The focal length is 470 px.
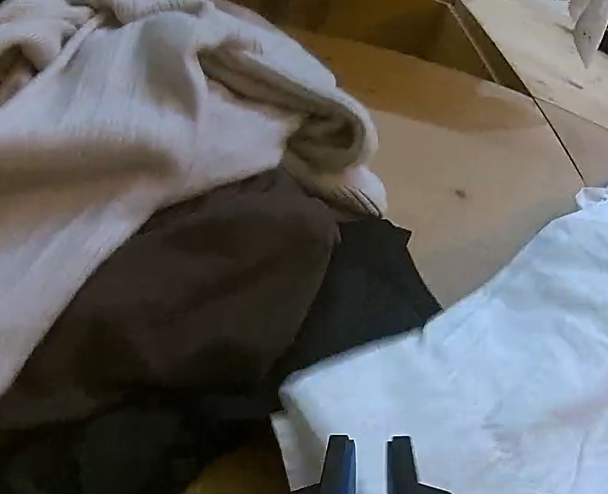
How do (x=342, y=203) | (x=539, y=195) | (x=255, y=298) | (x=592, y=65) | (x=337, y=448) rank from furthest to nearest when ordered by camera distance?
(x=592, y=65) → (x=539, y=195) → (x=342, y=203) → (x=255, y=298) → (x=337, y=448)

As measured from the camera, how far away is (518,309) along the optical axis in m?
0.22

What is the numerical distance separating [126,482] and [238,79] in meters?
0.17

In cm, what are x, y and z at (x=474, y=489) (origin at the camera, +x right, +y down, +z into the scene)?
(6.1, 8.7, 14.8)

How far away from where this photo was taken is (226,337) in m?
0.17

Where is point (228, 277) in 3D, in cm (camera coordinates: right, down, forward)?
(-2.8, 1.1, 17.7)

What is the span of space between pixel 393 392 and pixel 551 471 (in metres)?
0.08

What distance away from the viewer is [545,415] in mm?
175

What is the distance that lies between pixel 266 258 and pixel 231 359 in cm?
4.1

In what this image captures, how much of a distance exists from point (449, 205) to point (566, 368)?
0.526 ft

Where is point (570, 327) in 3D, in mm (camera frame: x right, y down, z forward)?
(136, 38, 214)

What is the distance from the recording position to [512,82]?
2.093 feet

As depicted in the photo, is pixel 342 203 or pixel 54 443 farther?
pixel 342 203

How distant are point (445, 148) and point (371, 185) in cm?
14.5

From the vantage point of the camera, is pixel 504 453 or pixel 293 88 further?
pixel 293 88

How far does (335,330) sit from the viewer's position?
0.20 meters

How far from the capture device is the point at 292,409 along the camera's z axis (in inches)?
6.50

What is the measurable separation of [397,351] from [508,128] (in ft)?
1.19

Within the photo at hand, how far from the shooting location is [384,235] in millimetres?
266

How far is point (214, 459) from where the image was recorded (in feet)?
0.55

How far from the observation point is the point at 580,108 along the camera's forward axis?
1.993ft

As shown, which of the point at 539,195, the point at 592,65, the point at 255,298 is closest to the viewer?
the point at 255,298

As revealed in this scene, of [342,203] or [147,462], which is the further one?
[342,203]
